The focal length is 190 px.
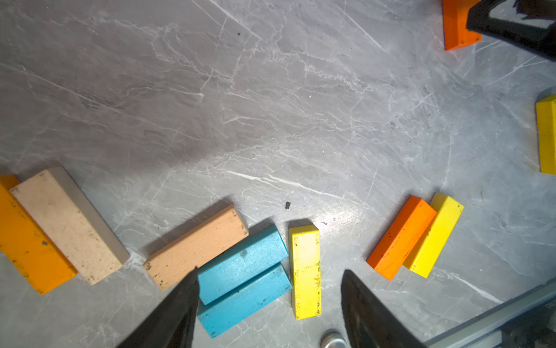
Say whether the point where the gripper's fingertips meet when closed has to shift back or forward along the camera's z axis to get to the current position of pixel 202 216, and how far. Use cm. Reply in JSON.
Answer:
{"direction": "forward", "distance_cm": 8.7}

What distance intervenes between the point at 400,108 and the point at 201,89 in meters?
0.202

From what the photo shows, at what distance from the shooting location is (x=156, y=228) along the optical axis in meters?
0.176

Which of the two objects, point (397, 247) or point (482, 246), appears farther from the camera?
point (482, 246)

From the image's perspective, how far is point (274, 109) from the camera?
182mm

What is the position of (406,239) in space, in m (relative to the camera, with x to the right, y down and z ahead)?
(0.150, 0.072, 0.216)

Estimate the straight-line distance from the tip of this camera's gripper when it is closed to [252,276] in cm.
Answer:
10.1

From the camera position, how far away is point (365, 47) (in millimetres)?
191

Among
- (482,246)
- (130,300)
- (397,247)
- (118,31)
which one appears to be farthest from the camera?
(482,246)

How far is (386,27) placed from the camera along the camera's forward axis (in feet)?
0.631

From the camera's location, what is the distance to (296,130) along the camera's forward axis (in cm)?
18.9

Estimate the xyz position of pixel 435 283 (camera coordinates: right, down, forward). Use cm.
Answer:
(21.3, 13.7, 25.2)

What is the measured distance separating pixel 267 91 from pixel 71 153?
16.8cm

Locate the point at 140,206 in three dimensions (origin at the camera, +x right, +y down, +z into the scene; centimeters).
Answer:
(-11.6, 2.9, 17.1)

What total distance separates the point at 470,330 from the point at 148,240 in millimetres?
433

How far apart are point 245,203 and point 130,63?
5.68 inches

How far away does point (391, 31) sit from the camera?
0.636 ft

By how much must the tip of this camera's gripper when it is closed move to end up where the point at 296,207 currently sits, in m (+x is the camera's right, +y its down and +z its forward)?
(0.025, -0.015, 0.105)

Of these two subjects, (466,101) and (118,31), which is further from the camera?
(466,101)

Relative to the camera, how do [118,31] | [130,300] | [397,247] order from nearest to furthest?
[118,31]
[130,300]
[397,247]

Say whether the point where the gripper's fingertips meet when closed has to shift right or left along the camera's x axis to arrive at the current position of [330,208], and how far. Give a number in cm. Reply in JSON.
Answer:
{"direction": "right", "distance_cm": 6.2}

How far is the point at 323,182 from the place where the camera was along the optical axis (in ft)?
0.663

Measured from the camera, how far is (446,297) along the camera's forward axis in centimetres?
25.9

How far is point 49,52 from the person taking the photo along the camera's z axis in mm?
145

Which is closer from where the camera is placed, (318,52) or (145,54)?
(145,54)

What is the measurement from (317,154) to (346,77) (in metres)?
0.076

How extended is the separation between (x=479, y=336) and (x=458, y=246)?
150 millimetres
